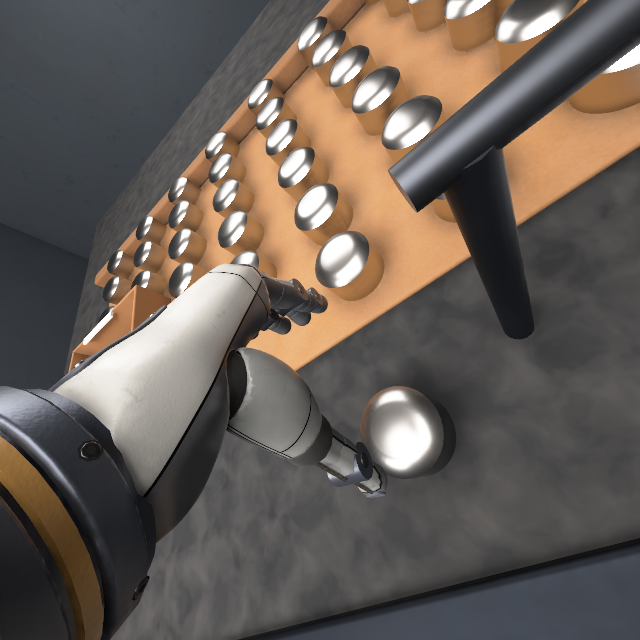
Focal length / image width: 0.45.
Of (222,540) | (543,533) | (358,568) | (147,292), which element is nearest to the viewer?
(543,533)

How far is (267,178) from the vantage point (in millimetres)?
713

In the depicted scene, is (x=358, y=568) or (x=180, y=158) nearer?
(x=358, y=568)

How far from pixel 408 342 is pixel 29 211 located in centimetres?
236.1

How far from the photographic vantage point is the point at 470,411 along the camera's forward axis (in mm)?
317

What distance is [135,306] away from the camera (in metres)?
0.692

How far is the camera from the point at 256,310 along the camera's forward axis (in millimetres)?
121

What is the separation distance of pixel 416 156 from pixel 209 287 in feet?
0.332

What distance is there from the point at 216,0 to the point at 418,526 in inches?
78.16

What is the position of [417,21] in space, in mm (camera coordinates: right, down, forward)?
(174, -534, 545)

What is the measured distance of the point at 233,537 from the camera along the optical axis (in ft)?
1.442

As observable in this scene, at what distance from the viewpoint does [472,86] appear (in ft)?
1.469

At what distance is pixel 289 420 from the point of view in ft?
0.340

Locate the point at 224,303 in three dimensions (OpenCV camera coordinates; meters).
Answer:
(-0.034, -0.006, 0.107)

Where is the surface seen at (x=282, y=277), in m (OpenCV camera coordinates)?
(-0.069, -0.078, 0.557)

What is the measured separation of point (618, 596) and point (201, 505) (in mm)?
505

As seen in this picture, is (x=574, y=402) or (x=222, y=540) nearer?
(x=574, y=402)

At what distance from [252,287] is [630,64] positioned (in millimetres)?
420

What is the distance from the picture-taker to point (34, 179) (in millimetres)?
1654

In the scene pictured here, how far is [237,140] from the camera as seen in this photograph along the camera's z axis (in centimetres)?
86.1

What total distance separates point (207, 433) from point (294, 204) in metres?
0.596

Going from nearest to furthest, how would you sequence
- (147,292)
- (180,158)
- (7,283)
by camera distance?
(147,292) → (180,158) → (7,283)

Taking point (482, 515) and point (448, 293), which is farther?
point (448, 293)
